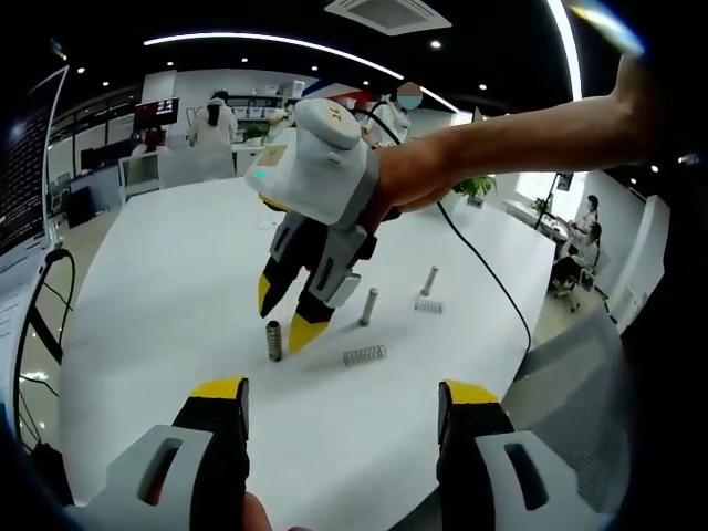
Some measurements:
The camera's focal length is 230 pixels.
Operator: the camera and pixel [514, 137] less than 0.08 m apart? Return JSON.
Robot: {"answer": false}
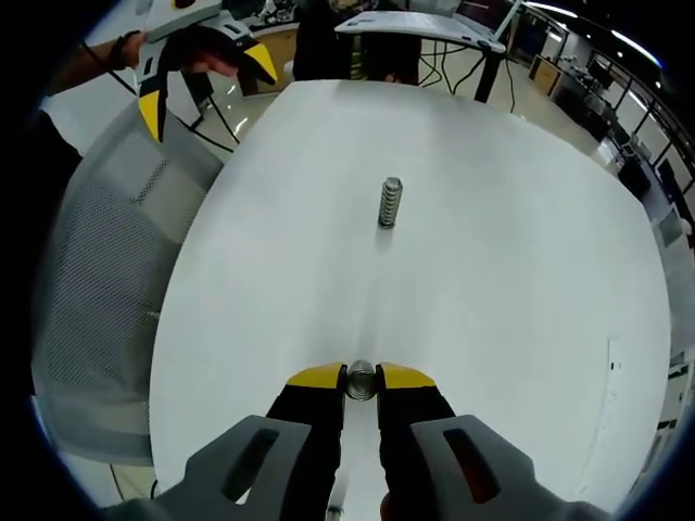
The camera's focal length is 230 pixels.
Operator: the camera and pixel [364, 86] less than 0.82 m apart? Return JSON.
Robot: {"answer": true}
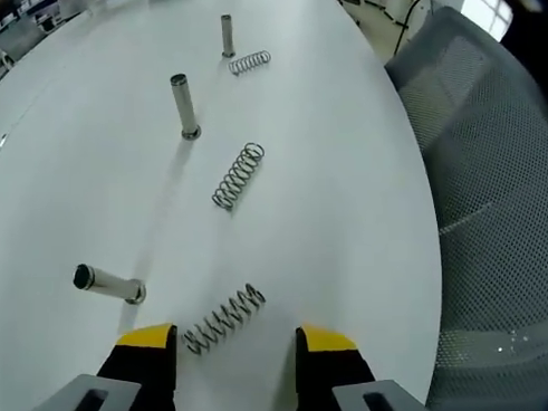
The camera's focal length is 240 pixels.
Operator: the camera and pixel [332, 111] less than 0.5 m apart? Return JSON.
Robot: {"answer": true}
